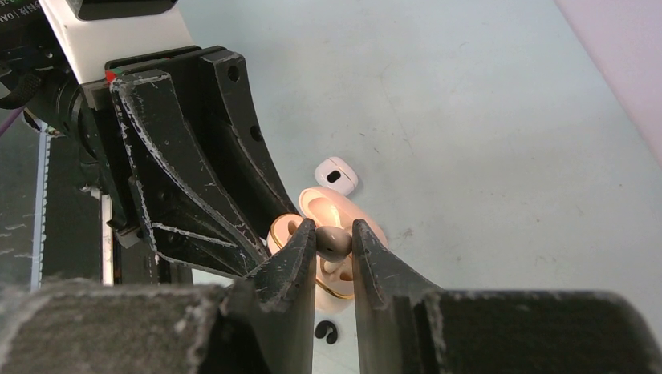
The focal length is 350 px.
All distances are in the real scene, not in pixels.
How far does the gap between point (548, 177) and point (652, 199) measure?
6.56 inches

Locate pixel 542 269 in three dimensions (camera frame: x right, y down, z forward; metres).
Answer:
(0.277, 0.108, 0.445)

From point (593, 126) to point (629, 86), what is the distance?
10.3 cm

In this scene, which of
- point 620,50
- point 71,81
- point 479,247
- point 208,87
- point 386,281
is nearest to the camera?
point 386,281

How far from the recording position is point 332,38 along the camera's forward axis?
556mm

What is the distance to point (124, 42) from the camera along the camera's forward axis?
0.503 feet

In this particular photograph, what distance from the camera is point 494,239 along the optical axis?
0.453 m

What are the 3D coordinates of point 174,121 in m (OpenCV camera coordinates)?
(-0.068, -0.029, 0.152)

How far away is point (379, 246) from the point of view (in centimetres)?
10.9

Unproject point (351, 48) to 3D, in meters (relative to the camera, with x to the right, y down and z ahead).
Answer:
(0.032, -0.223, 0.553)

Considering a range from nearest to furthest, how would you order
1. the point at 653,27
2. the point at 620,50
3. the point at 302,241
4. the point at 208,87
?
the point at 302,241
the point at 208,87
the point at 653,27
the point at 620,50

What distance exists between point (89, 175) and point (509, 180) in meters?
0.556

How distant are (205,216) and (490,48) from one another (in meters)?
0.595

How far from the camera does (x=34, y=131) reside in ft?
1.442

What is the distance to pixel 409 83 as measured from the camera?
0.538 meters

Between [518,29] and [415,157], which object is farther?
[518,29]

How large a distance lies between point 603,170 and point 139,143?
62.1 cm

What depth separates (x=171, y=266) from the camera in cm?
40.3

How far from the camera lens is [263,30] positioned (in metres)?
0.547

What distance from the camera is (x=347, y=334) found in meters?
0.390

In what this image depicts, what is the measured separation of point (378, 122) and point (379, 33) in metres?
0.176

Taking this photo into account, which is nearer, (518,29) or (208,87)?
(208,87)
